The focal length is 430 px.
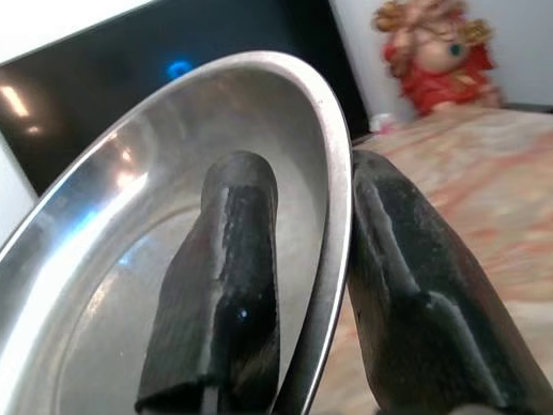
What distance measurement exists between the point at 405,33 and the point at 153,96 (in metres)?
1.10

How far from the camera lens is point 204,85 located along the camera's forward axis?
0.17 m

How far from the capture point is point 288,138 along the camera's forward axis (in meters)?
0.14

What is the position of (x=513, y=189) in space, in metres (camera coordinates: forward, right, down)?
(0.546, 0.304, -0.023)

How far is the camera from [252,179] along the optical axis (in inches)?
3.31

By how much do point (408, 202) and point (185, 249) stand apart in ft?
0.13

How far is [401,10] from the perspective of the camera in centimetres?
114.9

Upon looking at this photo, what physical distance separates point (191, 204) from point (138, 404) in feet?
0.41

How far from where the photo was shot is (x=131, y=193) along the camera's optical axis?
8.32 inches

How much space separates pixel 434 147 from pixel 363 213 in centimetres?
83.4

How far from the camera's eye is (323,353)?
0.07 meters

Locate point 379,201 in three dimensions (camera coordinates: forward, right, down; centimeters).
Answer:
(7.4, 1.8, -0.1)

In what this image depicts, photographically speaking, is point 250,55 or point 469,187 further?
point 469,187

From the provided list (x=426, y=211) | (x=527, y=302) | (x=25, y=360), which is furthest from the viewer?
(x=527, y=302)

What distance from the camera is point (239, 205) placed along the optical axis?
0.07m

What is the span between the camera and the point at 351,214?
0.250 ft

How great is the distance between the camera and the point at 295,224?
0.410 feet

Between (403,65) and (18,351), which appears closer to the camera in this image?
(18,351)

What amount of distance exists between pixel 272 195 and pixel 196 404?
4.1 centimetres

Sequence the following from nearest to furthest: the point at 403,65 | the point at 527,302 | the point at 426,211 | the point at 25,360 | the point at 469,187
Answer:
the point at 426,211 → the point at 25,360 → the point at 527,302 → the point at 469,187 → the point at 403,65

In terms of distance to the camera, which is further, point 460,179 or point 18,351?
point 460,179

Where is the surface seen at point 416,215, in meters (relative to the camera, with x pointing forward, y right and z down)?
(0.071, 0.023, 0.001)
